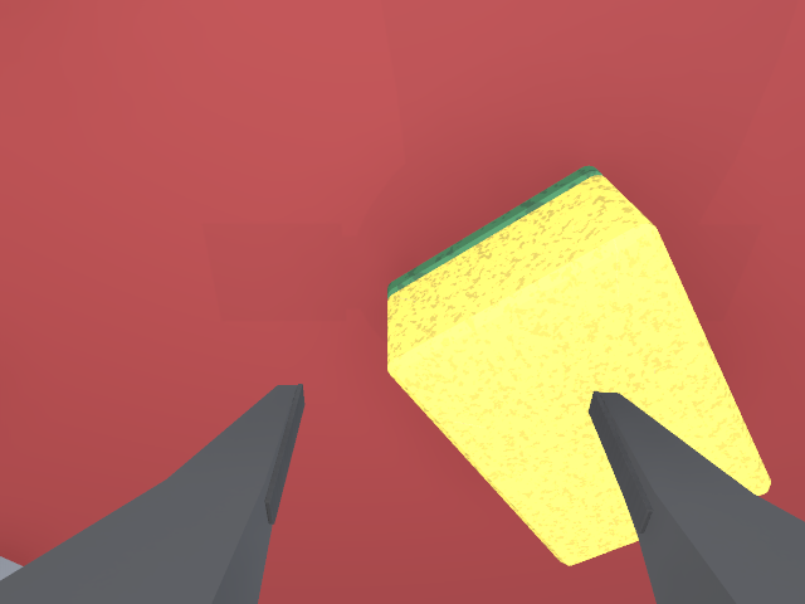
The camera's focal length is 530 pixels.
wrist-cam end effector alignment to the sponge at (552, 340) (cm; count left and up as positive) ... [-2.3, 1.2]
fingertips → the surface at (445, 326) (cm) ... 1.6
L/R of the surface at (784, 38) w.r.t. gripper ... right
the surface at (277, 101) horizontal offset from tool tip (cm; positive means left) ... 4.0
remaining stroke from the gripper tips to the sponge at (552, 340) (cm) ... 0.6
